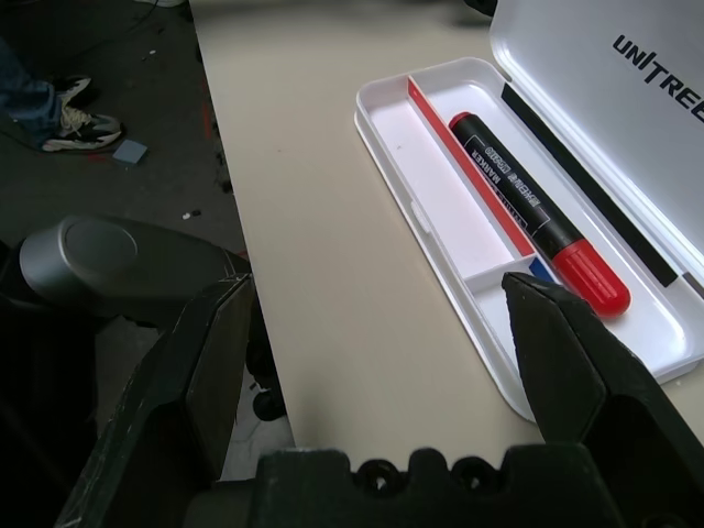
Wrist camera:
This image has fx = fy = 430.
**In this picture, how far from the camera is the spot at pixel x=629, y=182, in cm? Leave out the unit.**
19.2

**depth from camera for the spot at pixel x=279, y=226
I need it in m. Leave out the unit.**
0.211

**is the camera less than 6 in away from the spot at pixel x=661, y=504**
yes

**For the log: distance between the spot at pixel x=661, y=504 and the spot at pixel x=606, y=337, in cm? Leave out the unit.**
3.0

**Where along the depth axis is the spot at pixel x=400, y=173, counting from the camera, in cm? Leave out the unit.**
21.0

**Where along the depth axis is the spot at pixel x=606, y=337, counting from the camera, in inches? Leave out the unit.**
3.5

